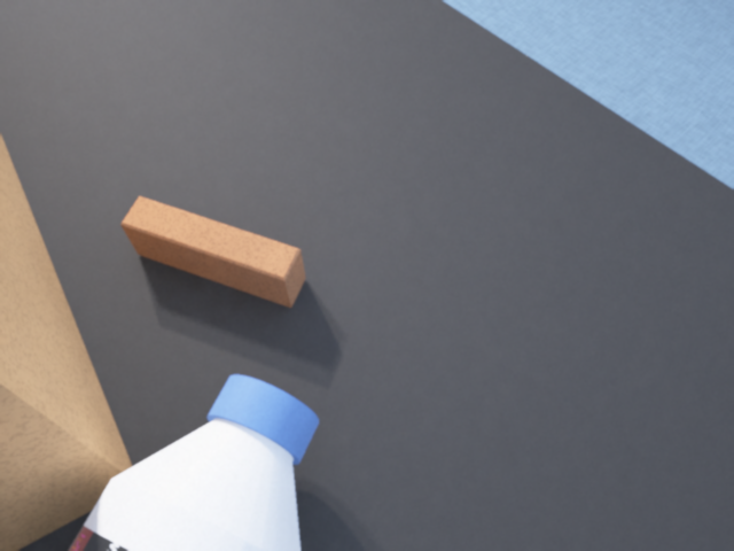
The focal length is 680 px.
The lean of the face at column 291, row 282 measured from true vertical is 0°.
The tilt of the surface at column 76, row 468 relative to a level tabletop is 90°.
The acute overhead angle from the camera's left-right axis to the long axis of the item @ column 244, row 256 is 21°.
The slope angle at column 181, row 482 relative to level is 33°.
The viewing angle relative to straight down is 29°.
